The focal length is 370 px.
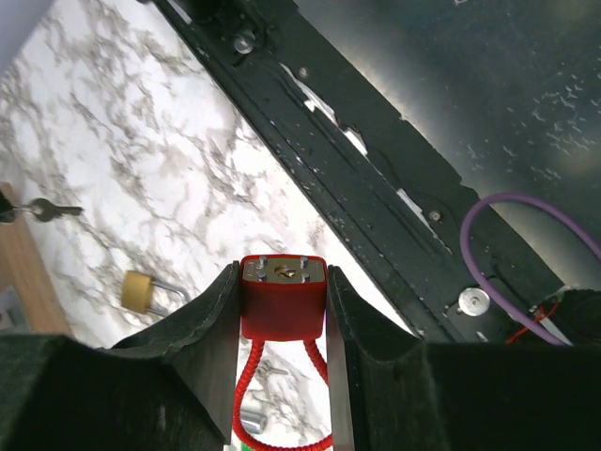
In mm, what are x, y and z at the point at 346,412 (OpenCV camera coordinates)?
(9, 40, 80)

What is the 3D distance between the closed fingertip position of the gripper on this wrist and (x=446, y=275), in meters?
0.308

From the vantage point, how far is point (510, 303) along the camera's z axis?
381mm

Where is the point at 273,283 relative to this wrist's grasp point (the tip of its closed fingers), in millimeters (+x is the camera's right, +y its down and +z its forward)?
(-4, 0, -18)

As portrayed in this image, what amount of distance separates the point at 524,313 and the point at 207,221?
1.315 ft

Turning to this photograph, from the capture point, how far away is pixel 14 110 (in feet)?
2.154

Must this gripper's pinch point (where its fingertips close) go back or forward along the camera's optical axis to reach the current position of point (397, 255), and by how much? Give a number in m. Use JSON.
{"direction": "forward", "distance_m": 0.278}

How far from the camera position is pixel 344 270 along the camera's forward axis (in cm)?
44.7

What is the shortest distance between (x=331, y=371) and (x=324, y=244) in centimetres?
33.4

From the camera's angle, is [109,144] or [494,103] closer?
[494,103]

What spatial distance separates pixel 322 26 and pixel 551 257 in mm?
374

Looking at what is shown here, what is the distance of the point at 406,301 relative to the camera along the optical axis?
42.6 cm

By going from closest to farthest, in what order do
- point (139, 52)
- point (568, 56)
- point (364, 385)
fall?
point (364, 385)
point (568, 56)
point (139, 52)

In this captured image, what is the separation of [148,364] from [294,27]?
1.644 ft

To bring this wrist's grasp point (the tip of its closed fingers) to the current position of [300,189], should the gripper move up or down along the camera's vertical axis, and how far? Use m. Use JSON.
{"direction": "up", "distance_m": 0.070}

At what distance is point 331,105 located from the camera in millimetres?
452

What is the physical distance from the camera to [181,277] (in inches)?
20.80

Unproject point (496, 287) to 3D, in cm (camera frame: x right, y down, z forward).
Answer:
(20.5, 6.0, 38.7)

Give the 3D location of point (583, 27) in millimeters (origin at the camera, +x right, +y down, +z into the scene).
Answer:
(280, -201, 364)

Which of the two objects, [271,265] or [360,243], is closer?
[271,265]

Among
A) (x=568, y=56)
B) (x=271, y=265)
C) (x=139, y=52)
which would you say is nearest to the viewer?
(x=271, y=265)

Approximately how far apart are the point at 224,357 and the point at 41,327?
66.7 centimetres

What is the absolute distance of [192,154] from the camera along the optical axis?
1.716 ft

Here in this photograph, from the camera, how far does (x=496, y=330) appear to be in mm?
387

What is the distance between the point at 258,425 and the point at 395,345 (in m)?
0.462

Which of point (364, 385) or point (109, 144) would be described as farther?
point (109, 144)

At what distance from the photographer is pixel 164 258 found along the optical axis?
538 millimetres
